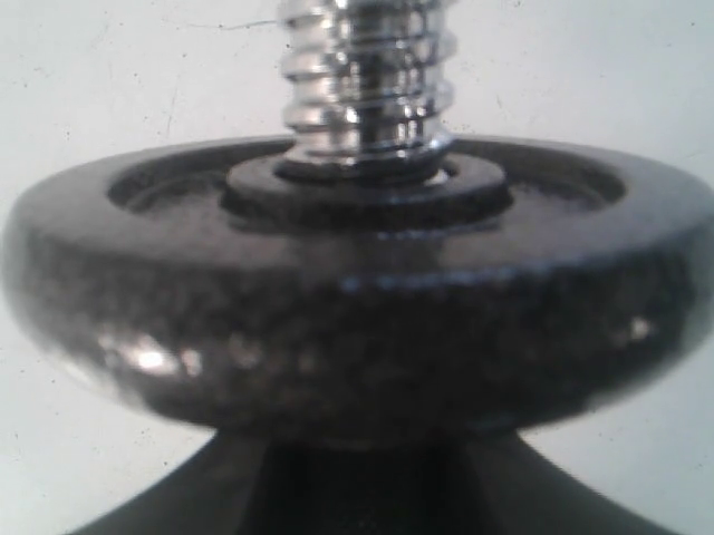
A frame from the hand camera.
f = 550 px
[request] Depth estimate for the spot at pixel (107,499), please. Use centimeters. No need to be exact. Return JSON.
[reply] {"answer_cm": 18}
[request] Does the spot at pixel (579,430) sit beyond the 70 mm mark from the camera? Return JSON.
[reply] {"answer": true}
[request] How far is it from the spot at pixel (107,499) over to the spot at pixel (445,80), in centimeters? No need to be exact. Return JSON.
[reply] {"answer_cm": 17}
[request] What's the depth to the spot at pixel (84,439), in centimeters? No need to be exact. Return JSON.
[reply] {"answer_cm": 19}
